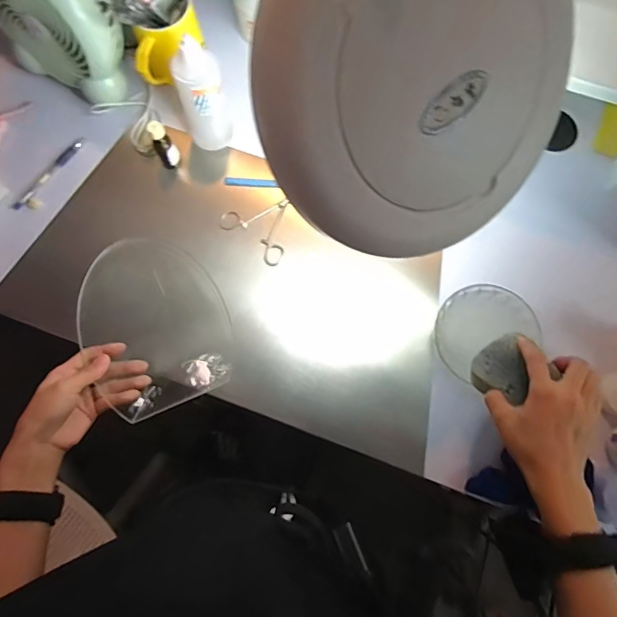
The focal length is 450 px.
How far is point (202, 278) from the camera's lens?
0.549 metres

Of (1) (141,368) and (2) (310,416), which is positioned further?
(2) (310,416)

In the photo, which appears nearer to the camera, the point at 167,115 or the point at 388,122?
the point at 388,122

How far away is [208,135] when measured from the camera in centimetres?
59.1

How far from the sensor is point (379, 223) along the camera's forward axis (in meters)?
0.300

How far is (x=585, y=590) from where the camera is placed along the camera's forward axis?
1.116 ft

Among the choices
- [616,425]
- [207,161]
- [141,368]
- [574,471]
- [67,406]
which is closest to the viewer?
[574,471]

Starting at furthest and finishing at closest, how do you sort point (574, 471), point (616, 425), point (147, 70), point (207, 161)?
1. point (207, 161)
2. point (147, 70)
3. point (616, 425)
4. point (574, 471)

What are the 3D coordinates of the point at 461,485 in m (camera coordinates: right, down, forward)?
(0.180, 0.209, 0.528)

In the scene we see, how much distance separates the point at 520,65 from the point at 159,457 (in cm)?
130.2

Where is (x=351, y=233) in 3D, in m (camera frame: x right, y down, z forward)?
(0.028, -0.050, 0.300)

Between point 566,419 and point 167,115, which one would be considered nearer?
point 566,419

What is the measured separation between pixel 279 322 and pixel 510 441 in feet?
1.075

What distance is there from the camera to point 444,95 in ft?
0.891

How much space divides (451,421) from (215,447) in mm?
910

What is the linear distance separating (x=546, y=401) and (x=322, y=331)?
320mm

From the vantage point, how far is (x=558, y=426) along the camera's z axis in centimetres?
39.4

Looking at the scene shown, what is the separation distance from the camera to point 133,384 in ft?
1.566

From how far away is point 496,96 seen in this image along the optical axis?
0.976ft

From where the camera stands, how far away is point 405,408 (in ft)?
1.856

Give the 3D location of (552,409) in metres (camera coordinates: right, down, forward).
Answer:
(0.215, 0.090, 0.397)

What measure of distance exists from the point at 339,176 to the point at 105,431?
1.241 metres

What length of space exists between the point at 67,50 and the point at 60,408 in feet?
1.511
